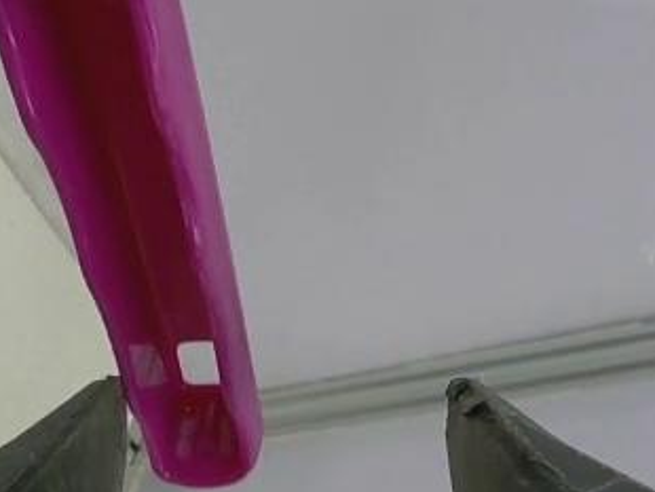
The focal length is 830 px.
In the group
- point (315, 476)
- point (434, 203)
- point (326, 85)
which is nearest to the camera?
point (326, 85)

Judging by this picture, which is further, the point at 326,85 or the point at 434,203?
the point at 434,203

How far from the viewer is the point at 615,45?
0.53 m

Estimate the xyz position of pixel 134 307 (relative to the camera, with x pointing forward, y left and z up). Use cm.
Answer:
(13.0, 3.1, -1.0)

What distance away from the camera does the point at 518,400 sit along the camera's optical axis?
0.66 m

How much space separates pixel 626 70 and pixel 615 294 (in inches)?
7.15

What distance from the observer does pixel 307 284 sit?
67.5cm

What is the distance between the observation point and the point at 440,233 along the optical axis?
0.63 m

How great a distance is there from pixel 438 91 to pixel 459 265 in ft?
0.47

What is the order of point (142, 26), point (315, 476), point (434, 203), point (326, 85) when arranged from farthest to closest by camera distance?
point (315, 476) > point (434, 203) > point (326, 85) > point (142, 26)

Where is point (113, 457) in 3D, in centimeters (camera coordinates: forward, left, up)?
(13.4, 3.6, -3.5)

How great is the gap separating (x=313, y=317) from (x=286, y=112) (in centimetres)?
18.9

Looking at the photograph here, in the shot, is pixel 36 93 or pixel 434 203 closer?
pixel 36 93

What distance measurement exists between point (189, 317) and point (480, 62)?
0.45 m

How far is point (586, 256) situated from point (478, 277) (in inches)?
3.18

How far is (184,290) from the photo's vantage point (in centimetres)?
12.9

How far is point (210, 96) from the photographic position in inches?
23.11

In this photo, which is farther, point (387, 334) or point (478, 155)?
point (387, 334)

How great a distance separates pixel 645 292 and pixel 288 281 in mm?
276

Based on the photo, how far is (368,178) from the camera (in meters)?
0.61

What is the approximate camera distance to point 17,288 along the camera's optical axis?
0.62m

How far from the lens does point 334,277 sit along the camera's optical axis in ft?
2.19

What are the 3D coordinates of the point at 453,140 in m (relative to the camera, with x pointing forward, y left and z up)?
(0.581, -0.086, 0.072)
